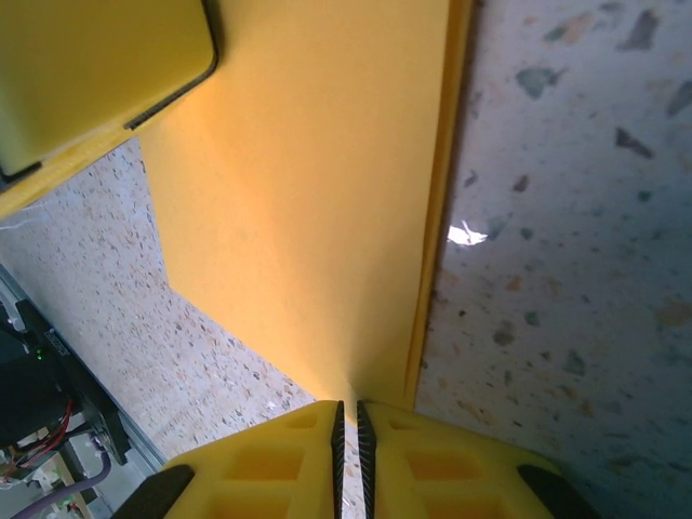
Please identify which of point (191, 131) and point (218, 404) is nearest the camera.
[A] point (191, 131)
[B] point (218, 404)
[A]
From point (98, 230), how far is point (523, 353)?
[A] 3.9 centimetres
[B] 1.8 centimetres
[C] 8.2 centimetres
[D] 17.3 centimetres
[D]
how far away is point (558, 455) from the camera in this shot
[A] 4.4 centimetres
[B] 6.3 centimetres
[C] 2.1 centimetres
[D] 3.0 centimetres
[B]
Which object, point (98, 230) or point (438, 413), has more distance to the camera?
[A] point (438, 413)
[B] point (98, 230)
[B]
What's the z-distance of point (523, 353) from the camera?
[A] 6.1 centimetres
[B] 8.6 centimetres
[A]
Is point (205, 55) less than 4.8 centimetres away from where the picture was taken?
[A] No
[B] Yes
[A]
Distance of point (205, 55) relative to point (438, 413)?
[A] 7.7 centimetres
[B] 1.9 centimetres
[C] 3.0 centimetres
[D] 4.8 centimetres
[A]
